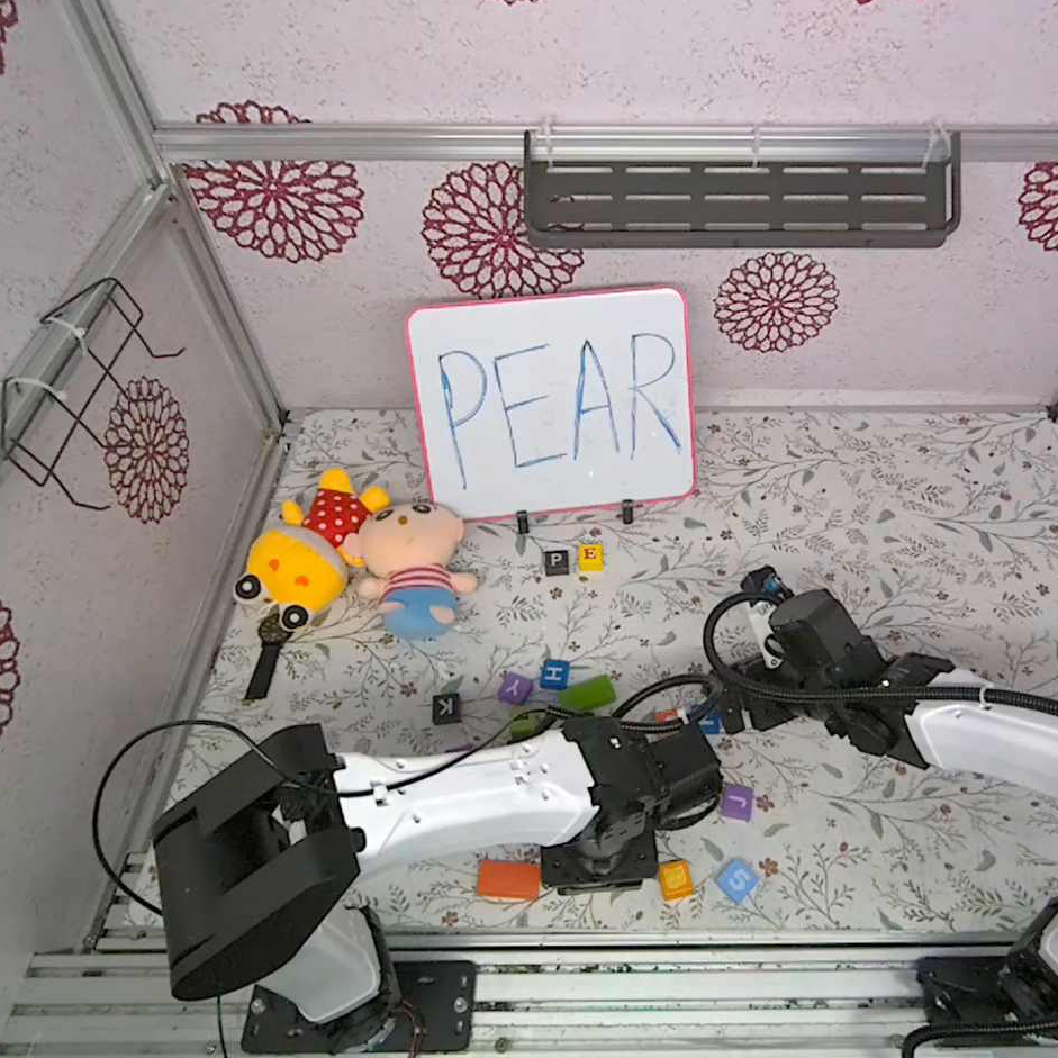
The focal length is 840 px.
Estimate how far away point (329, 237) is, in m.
1.058
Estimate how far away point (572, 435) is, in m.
1.076
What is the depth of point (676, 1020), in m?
0.753
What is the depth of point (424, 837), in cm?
48.3
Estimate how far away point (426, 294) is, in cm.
112.5
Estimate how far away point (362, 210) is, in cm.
103.1
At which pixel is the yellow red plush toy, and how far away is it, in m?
(299, 567), 0.984 m
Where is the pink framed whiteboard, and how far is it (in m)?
(557, 401), 1.062 m
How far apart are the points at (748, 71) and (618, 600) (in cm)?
62.1
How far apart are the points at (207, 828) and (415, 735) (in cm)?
47.8
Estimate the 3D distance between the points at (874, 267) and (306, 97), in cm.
71.6
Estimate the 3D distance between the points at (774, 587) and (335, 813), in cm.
46.6
